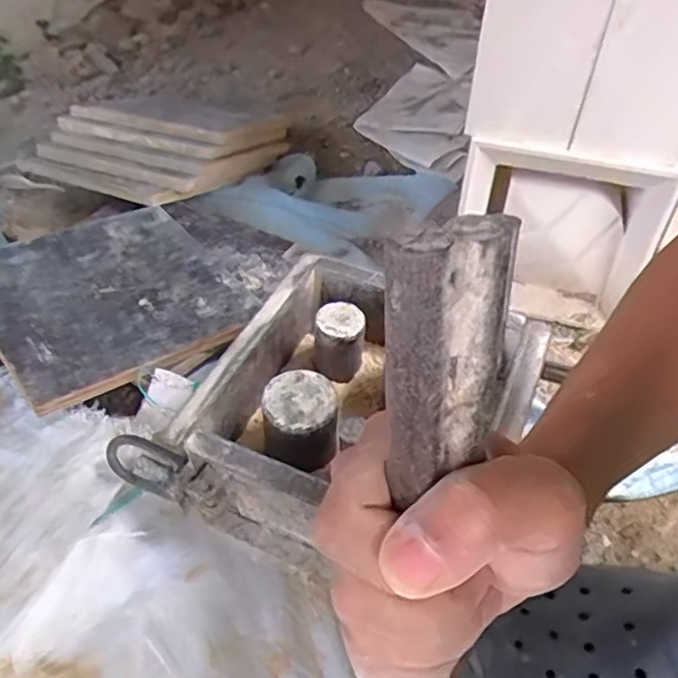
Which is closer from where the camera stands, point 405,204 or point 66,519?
point 66,519

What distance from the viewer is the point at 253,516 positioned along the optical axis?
50.5 centimetres

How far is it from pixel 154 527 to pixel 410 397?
1.424 ft

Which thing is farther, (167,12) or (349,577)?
(167,12)

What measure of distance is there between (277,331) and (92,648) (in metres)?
0.279

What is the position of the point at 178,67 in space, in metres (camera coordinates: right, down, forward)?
(-0.347, -0.588, 1.334)

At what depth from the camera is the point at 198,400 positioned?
46.4cm

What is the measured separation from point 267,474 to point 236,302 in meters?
0.275

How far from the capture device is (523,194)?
0.629 meters

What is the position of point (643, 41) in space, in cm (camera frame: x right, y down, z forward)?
(25.7, -25.1, 51.9)

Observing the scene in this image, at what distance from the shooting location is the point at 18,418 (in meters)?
0.573

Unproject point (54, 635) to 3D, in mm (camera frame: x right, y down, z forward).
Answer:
(-209, 217, 451)

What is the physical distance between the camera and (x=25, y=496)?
0.502 metres

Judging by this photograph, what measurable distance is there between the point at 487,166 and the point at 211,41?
1152mm

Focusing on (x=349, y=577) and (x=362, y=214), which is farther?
(x=362, y=214)

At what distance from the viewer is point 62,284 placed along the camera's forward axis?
63.1 cm

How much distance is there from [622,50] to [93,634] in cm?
63.7

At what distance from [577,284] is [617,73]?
23.3cm

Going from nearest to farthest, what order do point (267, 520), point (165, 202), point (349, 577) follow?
point (349, 577) < point (267, 520) < point (165, 202)

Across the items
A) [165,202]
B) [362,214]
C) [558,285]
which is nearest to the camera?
[558,285]

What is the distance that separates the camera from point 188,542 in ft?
1.678

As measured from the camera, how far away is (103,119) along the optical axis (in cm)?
85.1

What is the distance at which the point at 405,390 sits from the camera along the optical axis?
5.95 inches
